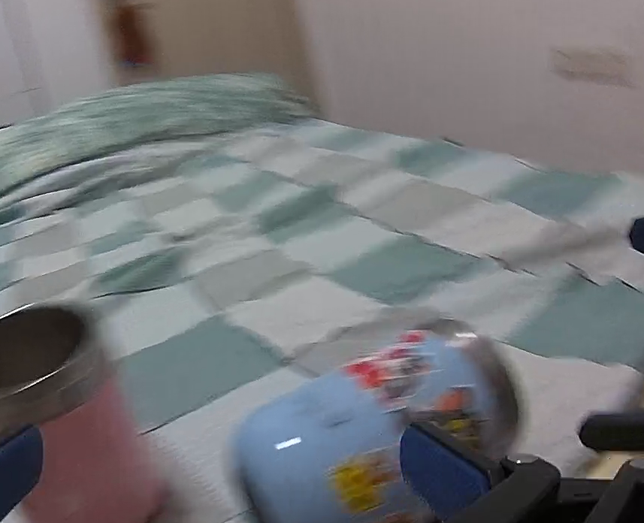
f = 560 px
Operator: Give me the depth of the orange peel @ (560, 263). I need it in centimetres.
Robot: I can't tell, because I don't see any orange peel.
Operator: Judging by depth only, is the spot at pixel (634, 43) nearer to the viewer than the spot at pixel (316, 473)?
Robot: No
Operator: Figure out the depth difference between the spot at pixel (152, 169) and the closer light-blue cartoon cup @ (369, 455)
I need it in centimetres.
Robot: About 79.9 cm
